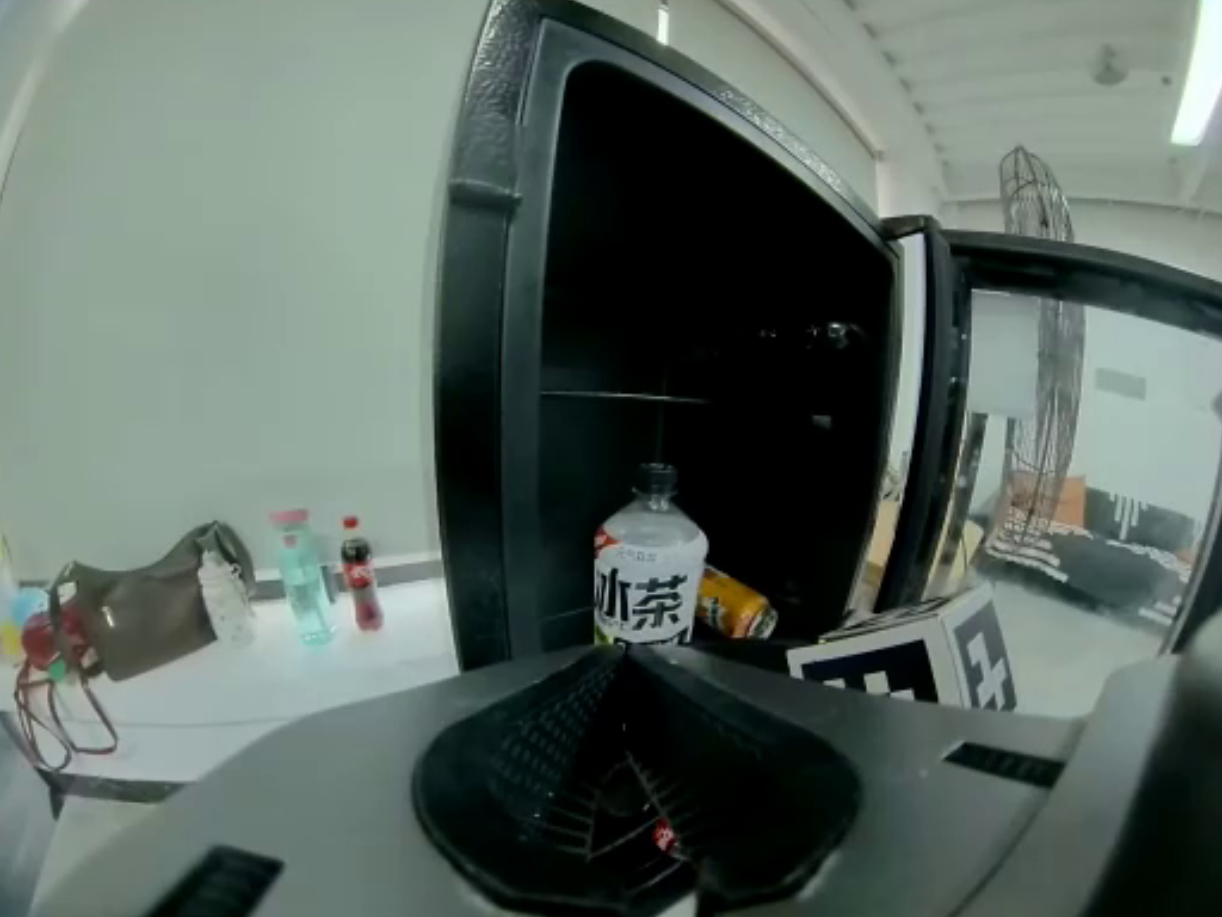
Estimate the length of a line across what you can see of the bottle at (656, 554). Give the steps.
Physical span ≈ 7.7 cm
Edge pixels: (595, 552), (704, 556)
Span in the image = √((704 − 595)² + (556 − 552)²) = 109 px
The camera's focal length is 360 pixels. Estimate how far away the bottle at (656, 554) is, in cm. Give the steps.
Distance from the camera = focal length × physical span ÷ span in the image = 360 × 7.7 ÷ 109 = 25.4 cm
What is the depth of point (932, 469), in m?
0.256
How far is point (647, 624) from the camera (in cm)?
24.5
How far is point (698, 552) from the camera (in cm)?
24.6
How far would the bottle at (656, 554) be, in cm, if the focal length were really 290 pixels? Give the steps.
Distance from the camera = focal length × physical span ÷ span in the image = 290 × 7.7 ÷ 109 = 20.5 cm
